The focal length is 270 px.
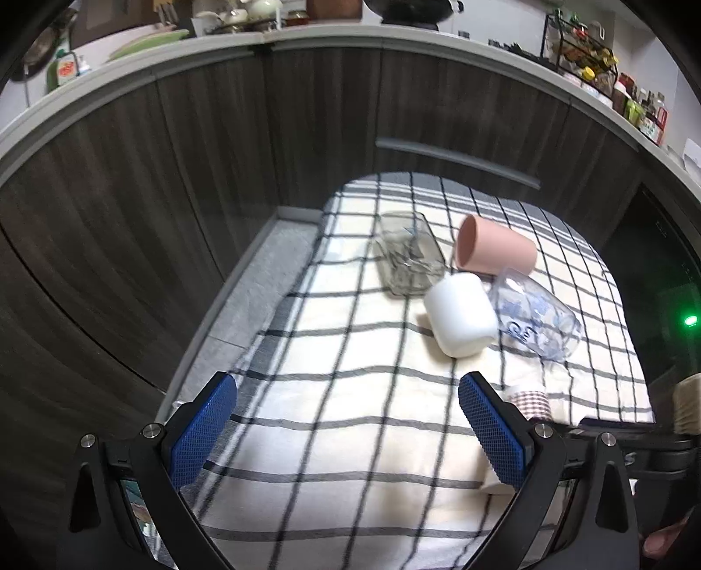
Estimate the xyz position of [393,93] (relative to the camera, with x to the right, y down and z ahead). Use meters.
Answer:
(0.136, -0.604, 0.621)

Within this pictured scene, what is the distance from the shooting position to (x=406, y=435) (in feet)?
0.697

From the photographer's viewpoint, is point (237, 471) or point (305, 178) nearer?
point (237, 471)

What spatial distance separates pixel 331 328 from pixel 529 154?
0.852 meters

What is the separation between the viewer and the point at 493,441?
72 millimetres

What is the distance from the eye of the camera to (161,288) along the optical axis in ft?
1.728

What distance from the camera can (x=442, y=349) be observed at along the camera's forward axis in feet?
0.804

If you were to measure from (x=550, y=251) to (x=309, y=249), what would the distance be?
0.859 meters

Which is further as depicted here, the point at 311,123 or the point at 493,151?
the point at 311,123

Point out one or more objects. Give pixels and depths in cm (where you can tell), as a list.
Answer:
- clear glass [409,259]
- pink cup [495,254]: 29.2 cm
- white cup [462,319]: 22.6 cm
- clear printed cup [536,319]

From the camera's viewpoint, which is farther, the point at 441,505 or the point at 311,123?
the point at 311,123

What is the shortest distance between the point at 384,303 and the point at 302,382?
0.127m

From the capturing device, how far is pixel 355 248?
0.356 m

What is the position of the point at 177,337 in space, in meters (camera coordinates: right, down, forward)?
(-0.460, 0.108, 0.616)

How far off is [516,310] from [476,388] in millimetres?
192

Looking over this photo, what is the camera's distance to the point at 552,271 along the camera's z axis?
1.151 ft

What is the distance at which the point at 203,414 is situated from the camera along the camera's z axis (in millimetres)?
75

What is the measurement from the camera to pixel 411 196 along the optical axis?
1.467 ft
